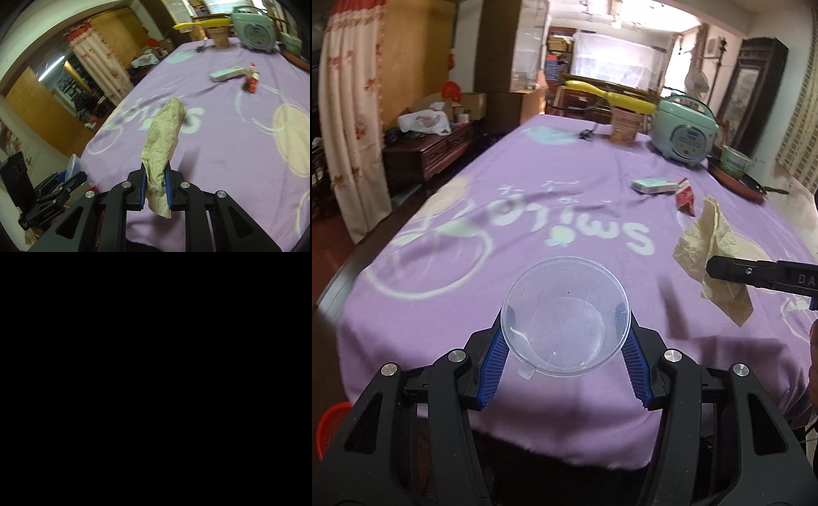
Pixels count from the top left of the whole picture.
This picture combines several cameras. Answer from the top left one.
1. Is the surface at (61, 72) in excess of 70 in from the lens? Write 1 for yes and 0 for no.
1
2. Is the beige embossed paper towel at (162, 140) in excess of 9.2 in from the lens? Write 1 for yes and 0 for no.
0
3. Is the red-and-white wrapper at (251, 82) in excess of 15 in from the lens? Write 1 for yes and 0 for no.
0
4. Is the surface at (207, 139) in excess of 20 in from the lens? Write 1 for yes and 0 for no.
0
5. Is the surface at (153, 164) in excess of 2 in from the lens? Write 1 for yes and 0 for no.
1
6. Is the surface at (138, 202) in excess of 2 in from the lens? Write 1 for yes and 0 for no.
1
